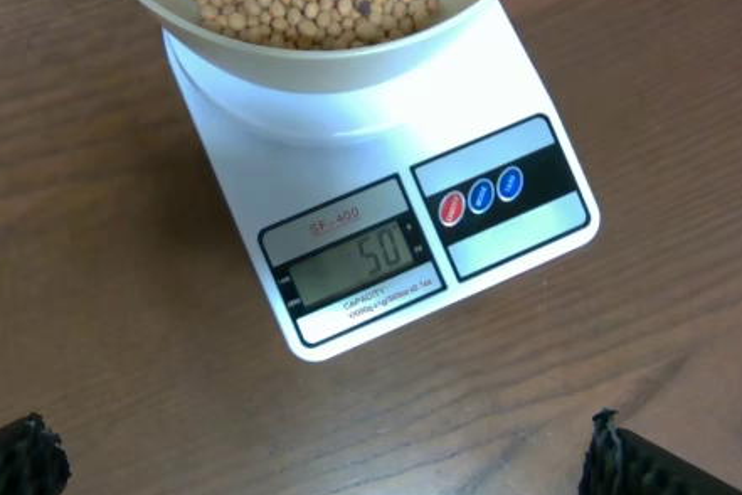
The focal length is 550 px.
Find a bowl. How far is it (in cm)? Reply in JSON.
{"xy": [315, 37], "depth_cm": 22.2}
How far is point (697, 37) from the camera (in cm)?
27.8
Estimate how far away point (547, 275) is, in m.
0.258
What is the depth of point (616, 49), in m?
0.276
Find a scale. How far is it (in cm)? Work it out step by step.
Pixel: (377, 233)
Edge pixels: (229, 204), (535, 74)
Apparent size = sqrt((535 - 229)**2 + (204 - 74)**2) = 332 px
Actual size ~ 15.1 cm
Depth = focal length * actual size / apparent size = 550 * 15.1 / 332 = 25.0 cm
